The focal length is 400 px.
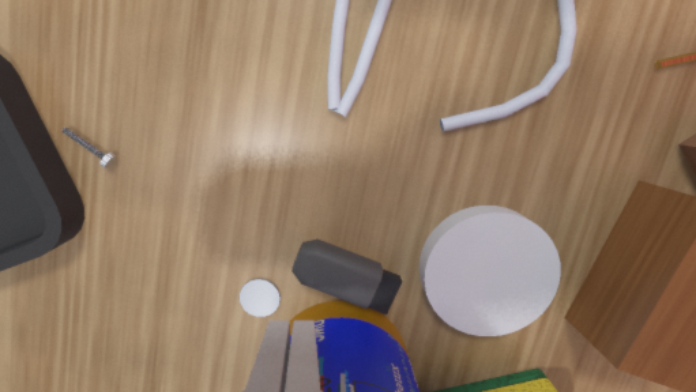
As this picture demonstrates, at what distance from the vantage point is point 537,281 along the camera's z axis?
18.6 centimetres

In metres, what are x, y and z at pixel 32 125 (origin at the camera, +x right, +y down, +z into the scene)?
(-0.136, -0.030, 0.162)

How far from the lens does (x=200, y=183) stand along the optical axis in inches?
7.08

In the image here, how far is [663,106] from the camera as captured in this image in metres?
0.180

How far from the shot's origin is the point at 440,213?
0.617ft

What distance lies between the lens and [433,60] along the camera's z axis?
0.561 ft

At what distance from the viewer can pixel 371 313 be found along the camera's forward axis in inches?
7.60

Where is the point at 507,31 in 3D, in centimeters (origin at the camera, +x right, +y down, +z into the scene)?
(6.5, -6.8, 17.0)

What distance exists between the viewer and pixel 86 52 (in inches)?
6.43

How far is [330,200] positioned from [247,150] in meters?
0.044

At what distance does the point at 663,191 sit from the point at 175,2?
0.215 m

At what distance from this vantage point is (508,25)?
0.169 m

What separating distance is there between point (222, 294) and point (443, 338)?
0.109 m

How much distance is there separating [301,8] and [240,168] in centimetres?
7.3
